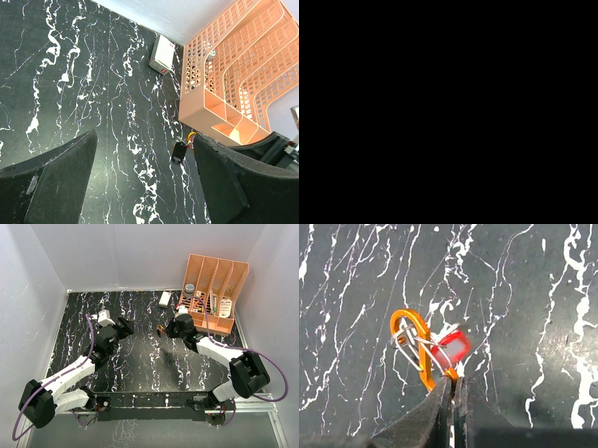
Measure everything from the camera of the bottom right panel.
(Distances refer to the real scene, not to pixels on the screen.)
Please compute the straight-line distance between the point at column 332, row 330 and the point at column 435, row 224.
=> 150mm
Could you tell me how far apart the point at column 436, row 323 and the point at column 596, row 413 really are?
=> 151mm
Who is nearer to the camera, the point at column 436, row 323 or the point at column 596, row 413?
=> the point at column 596, row 413
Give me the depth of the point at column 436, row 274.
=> 291mm
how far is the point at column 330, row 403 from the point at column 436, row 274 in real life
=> 167mm
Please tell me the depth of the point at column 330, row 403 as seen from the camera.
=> 322mm
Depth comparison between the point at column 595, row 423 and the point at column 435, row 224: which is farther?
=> the point at column 435, row 224
